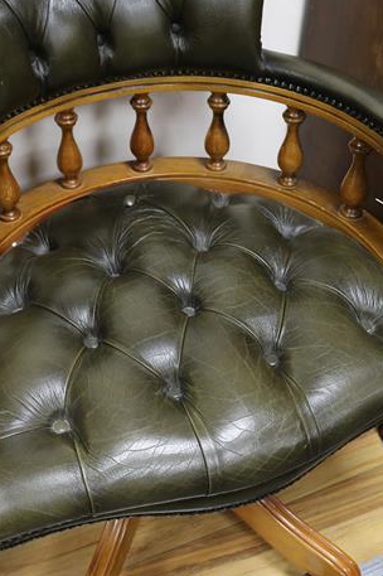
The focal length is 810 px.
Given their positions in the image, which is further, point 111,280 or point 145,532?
point 145,532

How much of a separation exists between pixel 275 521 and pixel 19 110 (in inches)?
29.8

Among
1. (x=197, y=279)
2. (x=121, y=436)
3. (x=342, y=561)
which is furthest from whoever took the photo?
(x=342, y=561)

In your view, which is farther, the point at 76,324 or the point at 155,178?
the point at 155,178

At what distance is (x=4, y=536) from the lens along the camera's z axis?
899 millimetres

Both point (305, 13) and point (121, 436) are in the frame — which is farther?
point (305, 13)

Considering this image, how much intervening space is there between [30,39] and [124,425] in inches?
20.6

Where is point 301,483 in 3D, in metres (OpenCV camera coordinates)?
(0.20, 0.36, 1.54)

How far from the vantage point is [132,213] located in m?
1.20

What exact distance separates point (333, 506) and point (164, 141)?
2.48ft

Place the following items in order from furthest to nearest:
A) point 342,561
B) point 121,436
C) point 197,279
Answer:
point 342,561
point 197,279
point 121,436

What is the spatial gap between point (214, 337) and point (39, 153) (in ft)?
2.02

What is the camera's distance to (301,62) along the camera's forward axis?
3.89ft

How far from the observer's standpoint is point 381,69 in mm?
1332

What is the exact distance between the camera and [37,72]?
1.10 m

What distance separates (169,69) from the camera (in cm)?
121

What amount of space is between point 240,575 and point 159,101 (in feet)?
2.81

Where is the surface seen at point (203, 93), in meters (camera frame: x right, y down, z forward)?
(0.02, -0.37, 1.54)

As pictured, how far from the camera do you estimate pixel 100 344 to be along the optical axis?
1048 millimetres

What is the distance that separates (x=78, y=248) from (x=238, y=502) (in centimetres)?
41

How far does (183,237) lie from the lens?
3.87 ft

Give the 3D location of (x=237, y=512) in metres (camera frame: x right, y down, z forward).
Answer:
(0.08, 0.38, 1.41)

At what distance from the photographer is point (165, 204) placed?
4.00ft
